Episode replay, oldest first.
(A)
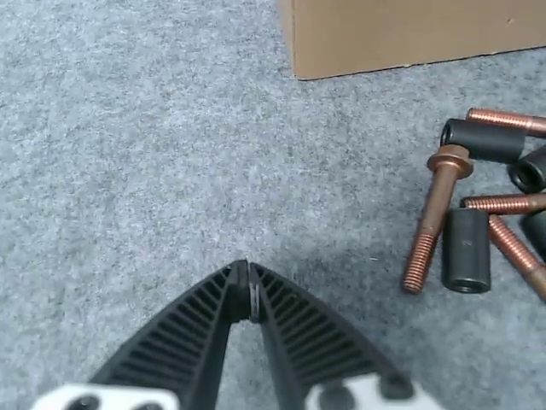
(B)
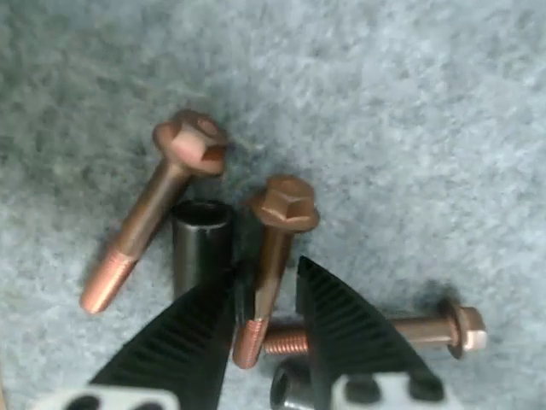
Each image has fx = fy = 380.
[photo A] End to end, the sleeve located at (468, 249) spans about 4 cm.
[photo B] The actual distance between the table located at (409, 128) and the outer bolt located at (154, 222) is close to 8 cm.
